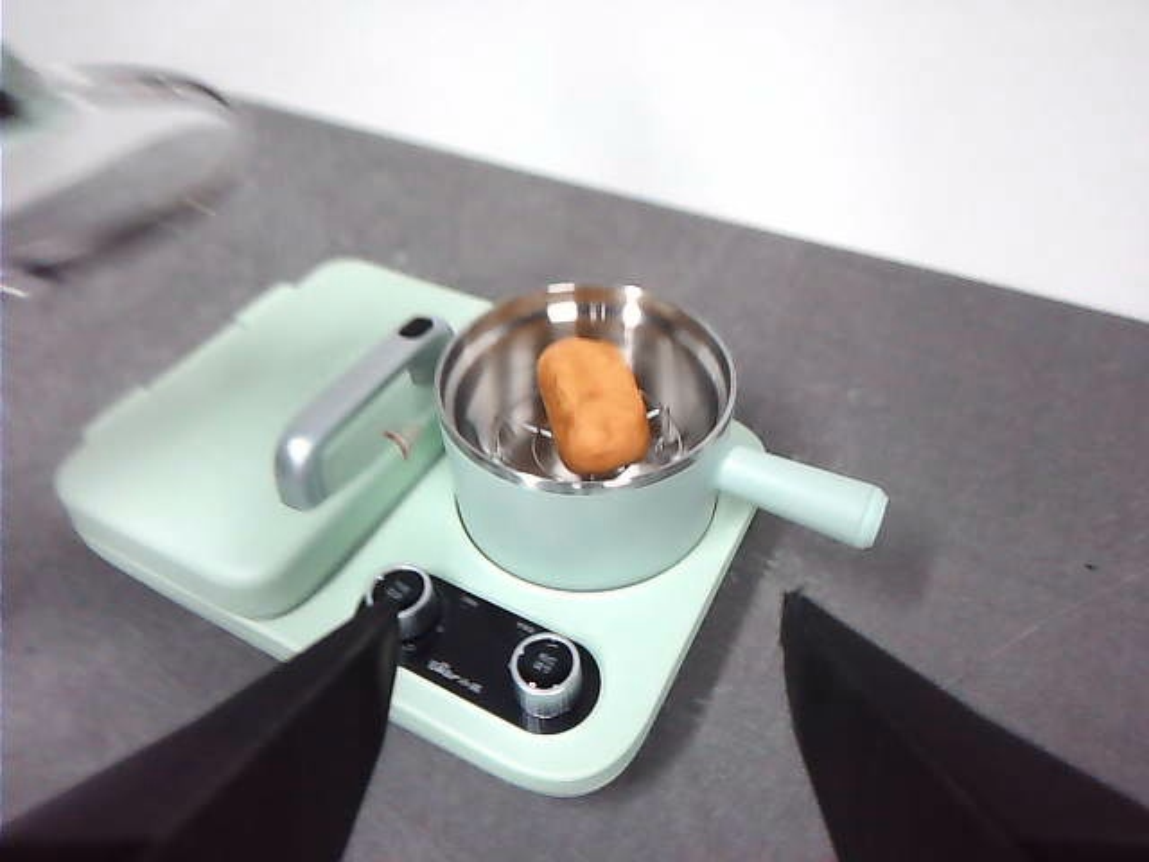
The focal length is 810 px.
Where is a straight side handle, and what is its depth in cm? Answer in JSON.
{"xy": [808, 494], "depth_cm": 39.2}
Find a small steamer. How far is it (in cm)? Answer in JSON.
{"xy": [521, 442], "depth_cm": 45.2}
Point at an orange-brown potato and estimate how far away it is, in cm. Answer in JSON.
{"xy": [593, 404], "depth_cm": 40.6}
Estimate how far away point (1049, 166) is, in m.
0.646
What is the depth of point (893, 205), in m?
0.720
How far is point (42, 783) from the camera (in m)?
0.409
